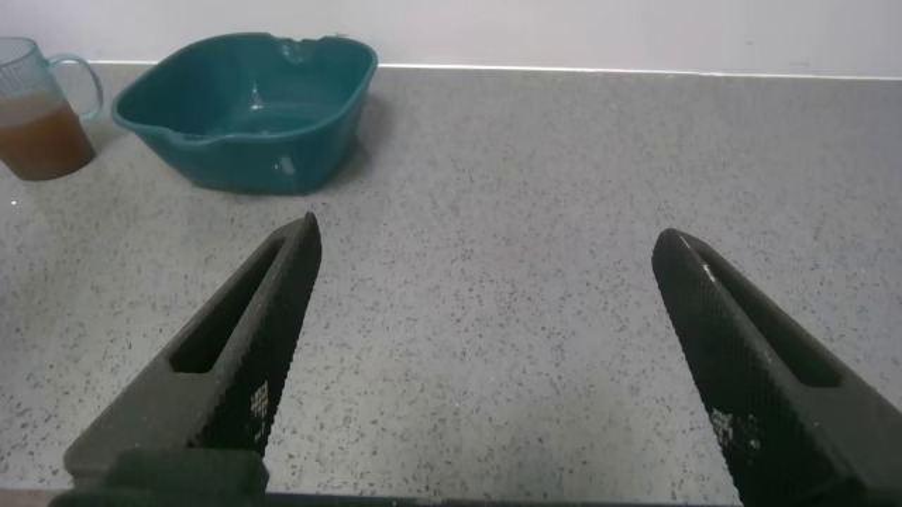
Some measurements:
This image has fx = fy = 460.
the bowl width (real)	8.0 in
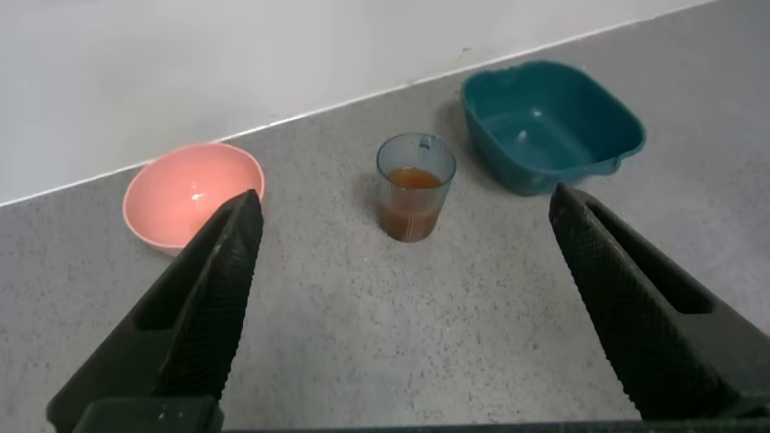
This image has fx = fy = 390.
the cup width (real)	3.0 in
